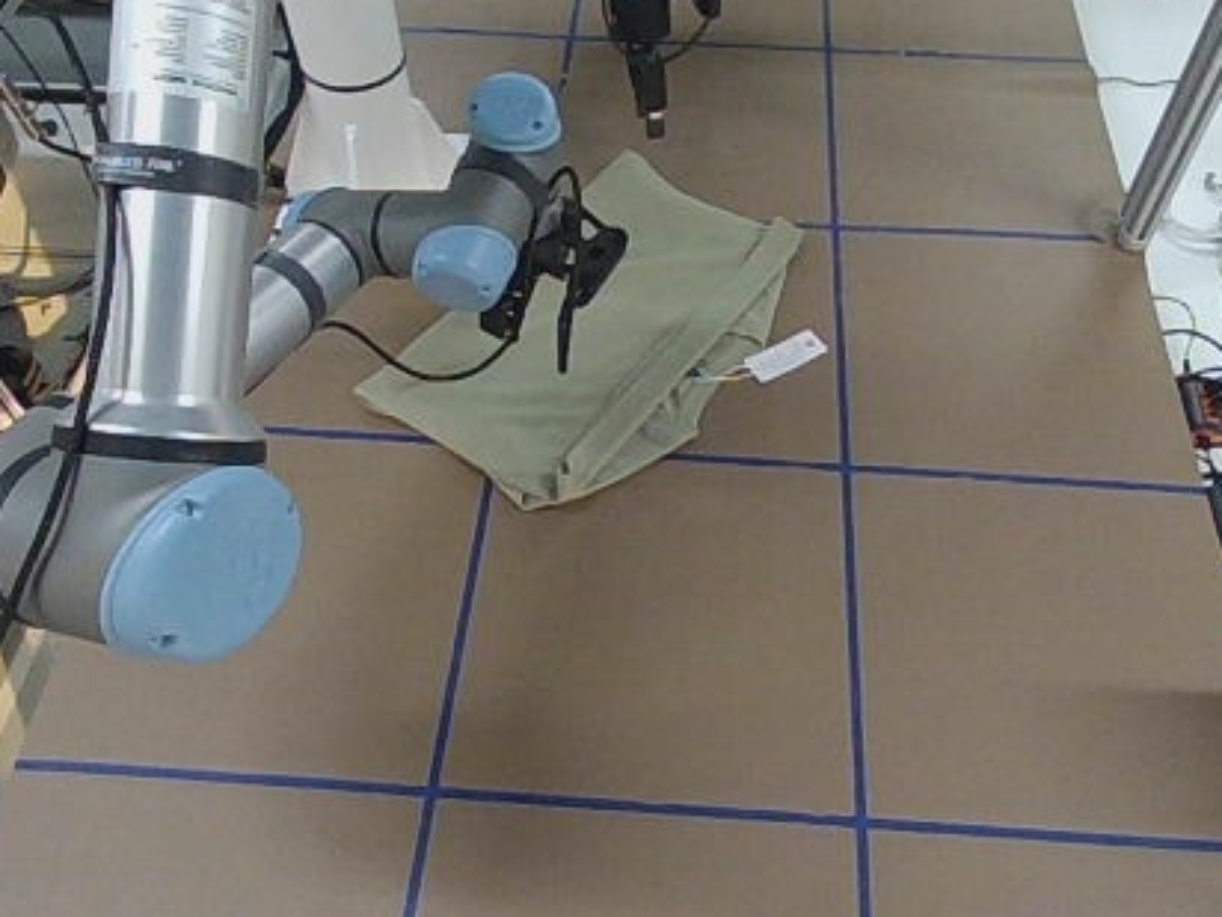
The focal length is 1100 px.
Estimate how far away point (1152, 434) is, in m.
1.262
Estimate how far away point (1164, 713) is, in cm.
106.5
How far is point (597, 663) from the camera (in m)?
1.094
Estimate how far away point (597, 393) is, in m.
1.288
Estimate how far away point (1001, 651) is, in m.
1.103
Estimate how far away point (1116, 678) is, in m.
1.088
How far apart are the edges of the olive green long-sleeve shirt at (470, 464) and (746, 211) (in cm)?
52.2
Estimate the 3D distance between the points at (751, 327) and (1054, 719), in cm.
57.3
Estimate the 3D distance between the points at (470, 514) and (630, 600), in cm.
20.6
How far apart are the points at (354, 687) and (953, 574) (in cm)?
62.5
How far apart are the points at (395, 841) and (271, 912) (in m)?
0.118
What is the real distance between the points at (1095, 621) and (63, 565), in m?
0.944
